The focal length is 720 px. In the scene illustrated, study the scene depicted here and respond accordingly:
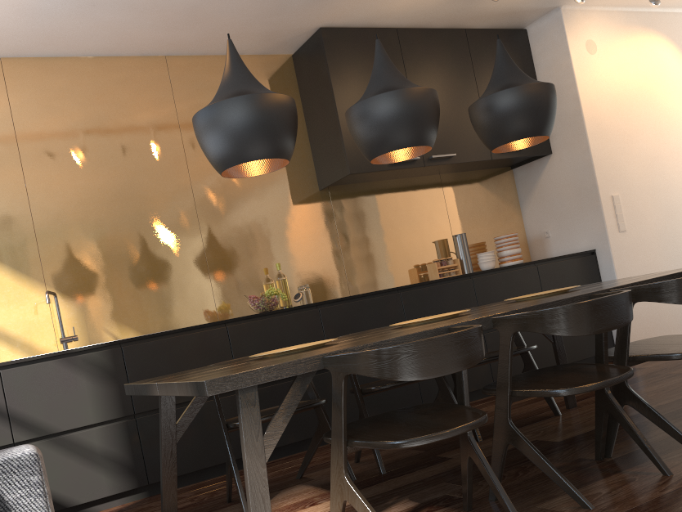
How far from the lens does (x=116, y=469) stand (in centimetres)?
381

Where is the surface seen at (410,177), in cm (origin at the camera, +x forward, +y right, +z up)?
(595, 56, 63)

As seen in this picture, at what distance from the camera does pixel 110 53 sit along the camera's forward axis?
488 centimetres

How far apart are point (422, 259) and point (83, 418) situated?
304 cm

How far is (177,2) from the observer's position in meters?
4.38

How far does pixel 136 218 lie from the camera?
4.81 metres

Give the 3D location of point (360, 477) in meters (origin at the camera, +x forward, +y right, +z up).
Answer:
(3.41, 0.09, -1.06)

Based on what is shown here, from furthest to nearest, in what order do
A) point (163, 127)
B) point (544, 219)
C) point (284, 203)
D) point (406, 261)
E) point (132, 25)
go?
point (544, 219) > point (406, 261) > point (284, 203) > point (163, 127) > point (132, 25)

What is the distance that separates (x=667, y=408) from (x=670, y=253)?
274 centimetres

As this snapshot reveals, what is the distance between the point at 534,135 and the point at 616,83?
305cm

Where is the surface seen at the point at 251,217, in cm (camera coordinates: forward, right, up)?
(521, -65, 28)

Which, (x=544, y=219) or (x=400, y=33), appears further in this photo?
(x=544, y=219)

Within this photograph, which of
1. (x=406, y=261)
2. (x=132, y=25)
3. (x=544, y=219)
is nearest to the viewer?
(x=132, y=25)

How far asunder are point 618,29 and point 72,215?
455cm

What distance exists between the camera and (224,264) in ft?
16.6

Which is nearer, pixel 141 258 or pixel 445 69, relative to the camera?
pixel 141 258

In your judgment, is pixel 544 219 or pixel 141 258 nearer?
pixel 141 258

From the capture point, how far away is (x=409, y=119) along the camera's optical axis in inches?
119

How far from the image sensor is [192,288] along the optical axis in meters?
4.91

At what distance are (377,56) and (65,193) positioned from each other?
2423 mm

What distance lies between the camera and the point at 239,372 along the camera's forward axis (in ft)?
6.86

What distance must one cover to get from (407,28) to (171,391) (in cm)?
401

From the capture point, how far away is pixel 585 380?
2530mm
